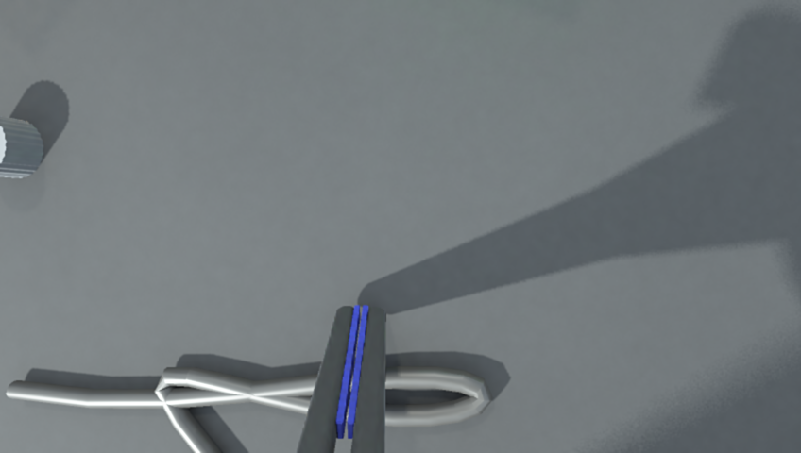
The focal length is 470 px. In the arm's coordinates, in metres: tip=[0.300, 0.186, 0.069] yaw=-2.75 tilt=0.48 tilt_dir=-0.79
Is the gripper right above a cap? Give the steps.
Cap: pixel (19, 148)
Spot straight below the gripper: (364, 309)
Error right in the image ≈ -0.112 m
Error up in the image ≈ 0.045 m
Image right, in the arm's axes = (cos(yaw), sin(yaw)) = (cos(-2.75), sin(-2.75)) = (-0.924, -0.382)
Image up, in the arm's axes = (-sin(yaw), cos(yaw)) = (0.382, -0.924)
Move = error right * image right + error up * image up = -0.112 * (-0.924, -0.382) + 0.045 * (0.382, -0.924) = (0.121, 0.001) m
Goal = tip + move = (0.300, 0.186) + (0.121, 0.001) = (0.421, 0.187) m
Length of the move = sqrt(0.121^2 + 0.001^2) = 0.121 m
Lined up (within 0.02 m)? 0.121 >= 0.02, so no
